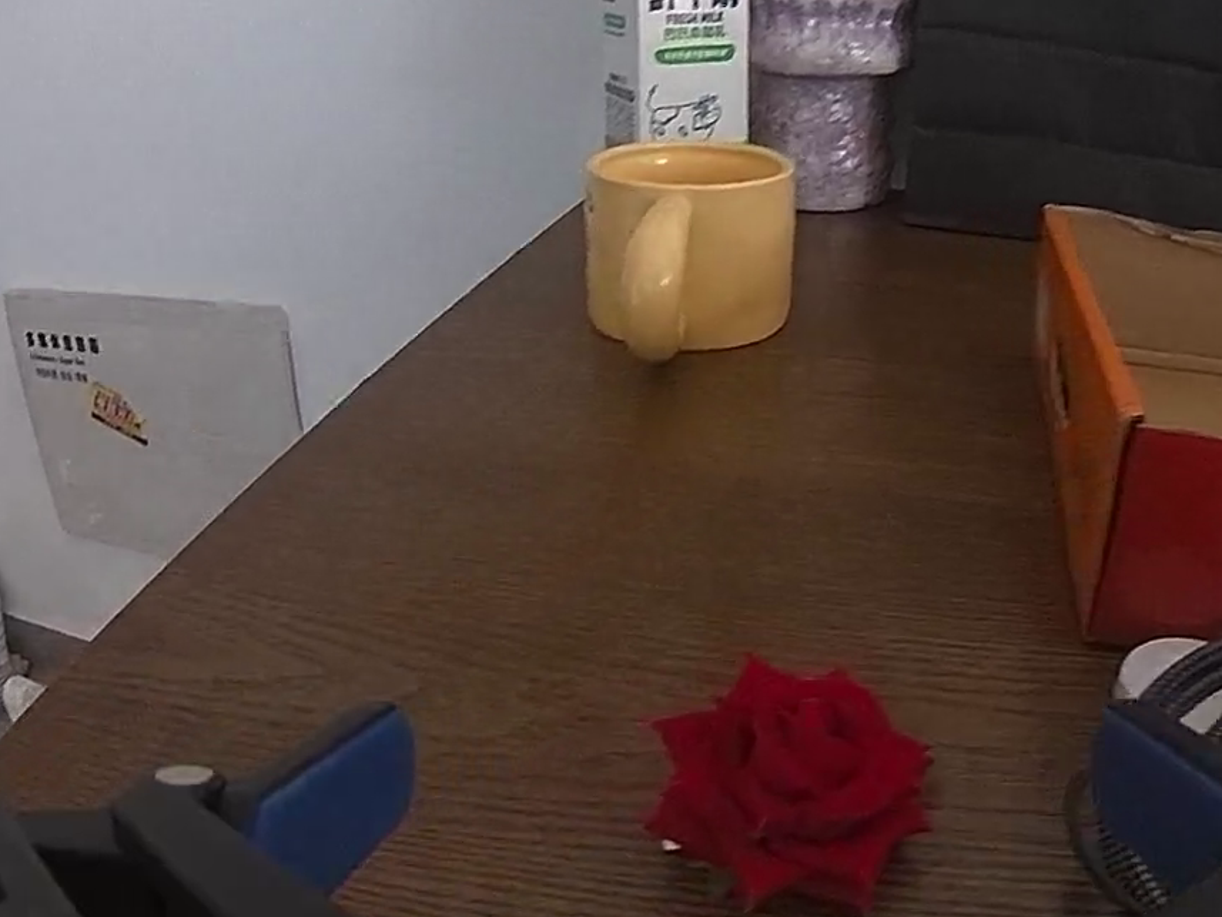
Would you need to subtract from the cardboard box near 1215,374's x-coordinate to reach the centre's x?
=> yes
Which side border of the image, right or left, has less space between it and the cardboard box near 1215,374?
=> right
